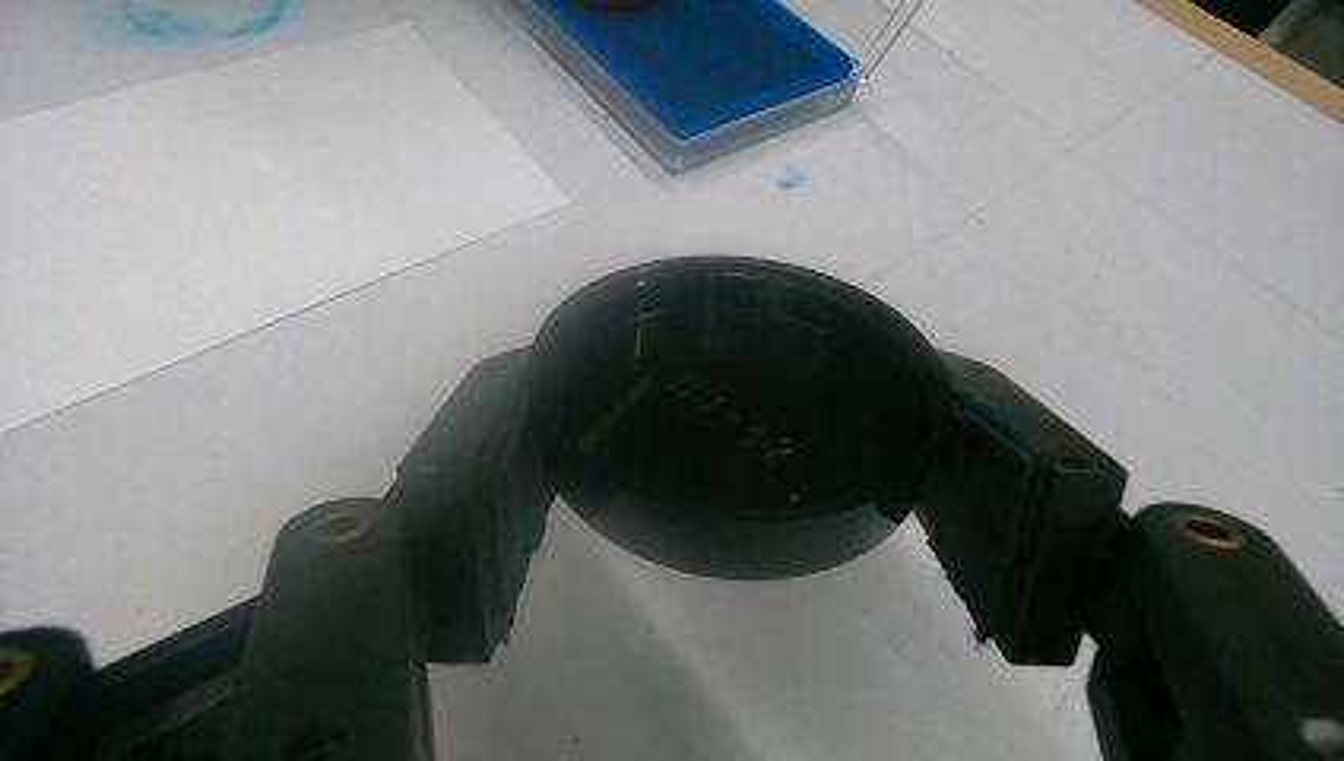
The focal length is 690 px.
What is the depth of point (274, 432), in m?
0.16
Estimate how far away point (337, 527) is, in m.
0.07
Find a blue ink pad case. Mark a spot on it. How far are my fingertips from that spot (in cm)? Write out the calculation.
Where the fingertips would meet: pixel (725, 420), depth: about 11.2 cm
Blue ink pad case: pixel (711, 71), depth: about 23.5 cm
Ahead = object depth - fingertip depth = 23.5 - 11.2 = 12.3 cm
Right of the fingertips: about 0.5 cm
Down from the fingertips: about -11.2 cm
Distance = sqrt(ahead^2 + right^2 + down^2) = sqrt(12.3^2 + 0.5^2 + (-11.2)^2) = 16.6 cm
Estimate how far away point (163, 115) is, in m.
0.20
